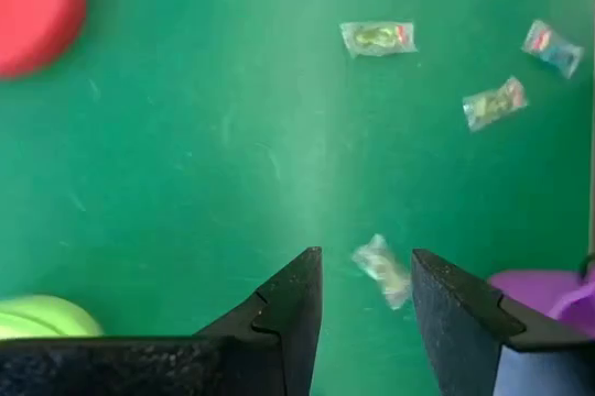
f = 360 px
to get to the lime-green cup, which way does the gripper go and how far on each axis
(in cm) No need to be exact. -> For the jaws to reach the lime-green cup, they need to travel 20 centimetres left, 9 centimetres down and 9 centimetres forward.
